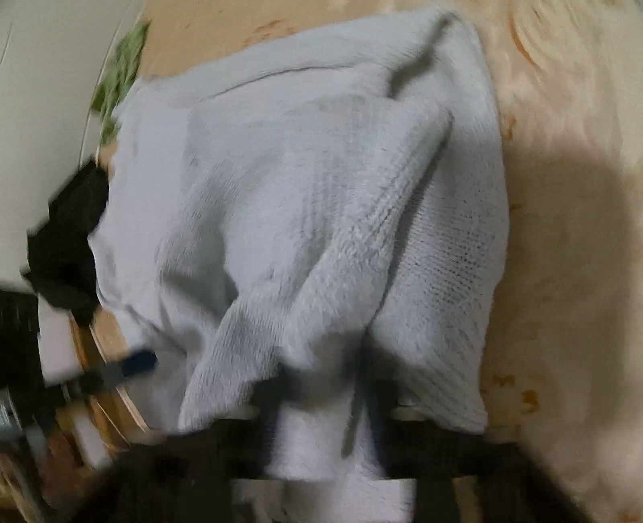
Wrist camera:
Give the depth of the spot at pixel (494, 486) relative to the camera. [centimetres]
About 4.1 centimetres.
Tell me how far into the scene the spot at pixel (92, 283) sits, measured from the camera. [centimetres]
That's 45.9 centimetres.
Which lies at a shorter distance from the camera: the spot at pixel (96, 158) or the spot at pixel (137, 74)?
The spot at pixel (137, 74), I think.
